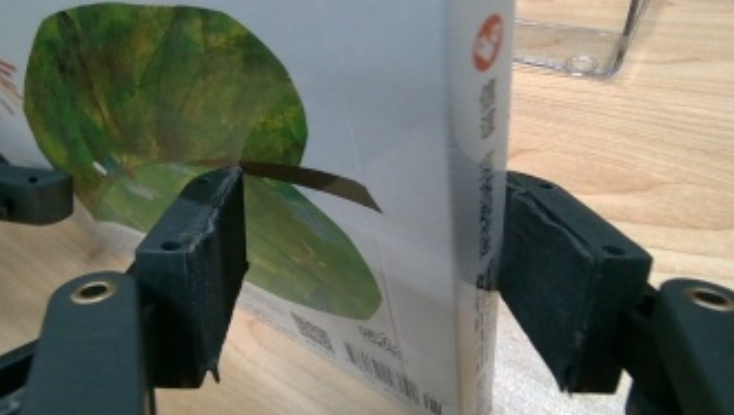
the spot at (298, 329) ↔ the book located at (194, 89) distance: 9.3 cm
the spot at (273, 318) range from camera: 16.4 cm
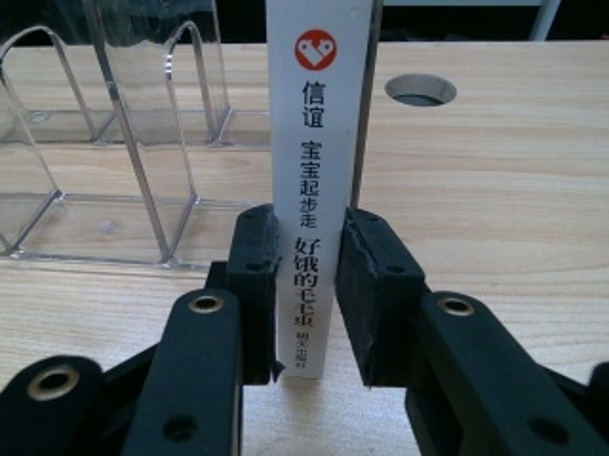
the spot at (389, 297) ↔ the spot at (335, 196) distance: 2.6 cm
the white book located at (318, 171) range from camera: 8.8 cm
